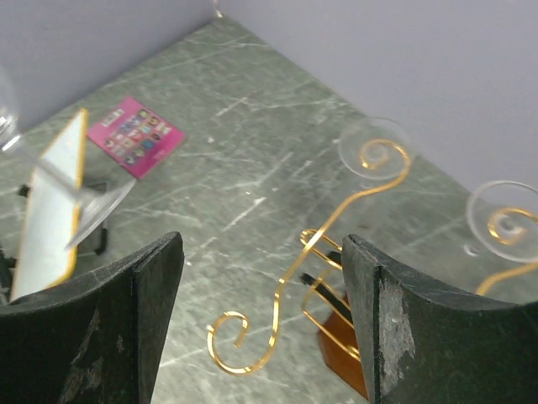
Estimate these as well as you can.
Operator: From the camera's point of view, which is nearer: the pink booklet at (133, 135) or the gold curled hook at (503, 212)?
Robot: the gold curled hook
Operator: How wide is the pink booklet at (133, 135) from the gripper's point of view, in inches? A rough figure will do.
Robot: about 5 inches
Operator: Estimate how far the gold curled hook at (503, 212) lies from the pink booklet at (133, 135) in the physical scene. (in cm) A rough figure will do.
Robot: about 67 centimetres
